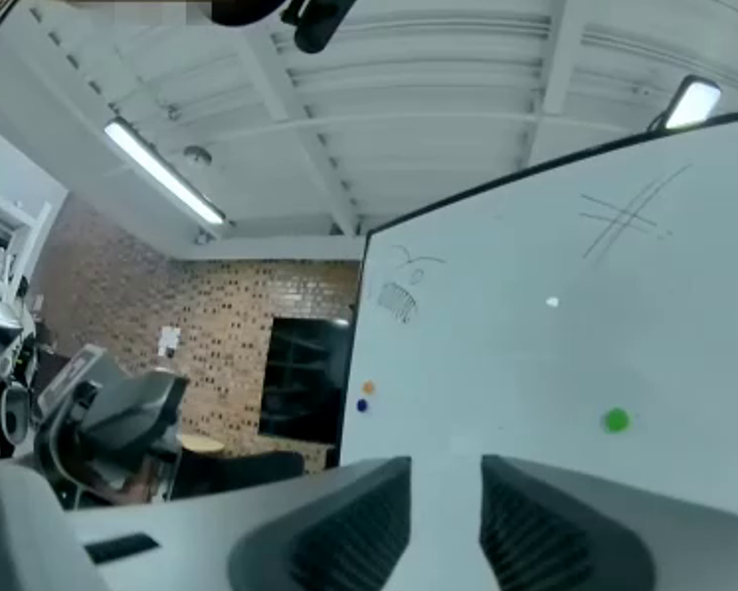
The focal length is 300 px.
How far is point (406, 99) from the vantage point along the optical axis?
1653mm

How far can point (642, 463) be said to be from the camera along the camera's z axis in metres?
0.24

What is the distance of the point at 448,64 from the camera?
53.59 inches

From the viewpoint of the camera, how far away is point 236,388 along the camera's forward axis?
9.220 feet

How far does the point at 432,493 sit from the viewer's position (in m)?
0.45

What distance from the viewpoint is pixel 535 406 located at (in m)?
0.37

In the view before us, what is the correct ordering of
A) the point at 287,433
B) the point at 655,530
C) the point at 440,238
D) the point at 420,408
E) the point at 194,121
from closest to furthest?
the point at 655,530 < the point at 420,408 < the point at 440,238 < the point at 287,433 < the point at 194,121

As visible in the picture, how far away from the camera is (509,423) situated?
39.4cm

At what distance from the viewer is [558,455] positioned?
32.2 centimetres

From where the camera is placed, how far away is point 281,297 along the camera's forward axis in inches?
117.16

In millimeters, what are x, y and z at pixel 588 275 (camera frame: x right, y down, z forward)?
(323, -33, 366)

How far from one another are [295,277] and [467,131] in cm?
203.6

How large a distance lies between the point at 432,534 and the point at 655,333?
19.16 inches

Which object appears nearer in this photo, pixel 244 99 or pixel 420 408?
pixel 420 408

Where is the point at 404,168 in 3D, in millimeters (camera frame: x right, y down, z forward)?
(248, -998, 2263)

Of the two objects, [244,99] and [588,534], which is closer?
[588,534]

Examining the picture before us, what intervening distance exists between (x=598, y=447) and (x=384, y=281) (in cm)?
56.3

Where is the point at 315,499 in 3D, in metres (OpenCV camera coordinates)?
(-0.017, 0.055, 0.075)

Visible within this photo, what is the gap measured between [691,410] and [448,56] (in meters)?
1.81

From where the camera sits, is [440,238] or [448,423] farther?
[440,238]

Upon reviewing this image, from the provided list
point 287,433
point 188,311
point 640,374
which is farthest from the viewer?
point 188,311

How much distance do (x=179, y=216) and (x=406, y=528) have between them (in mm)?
4148

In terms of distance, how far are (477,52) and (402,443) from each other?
1.78 metres
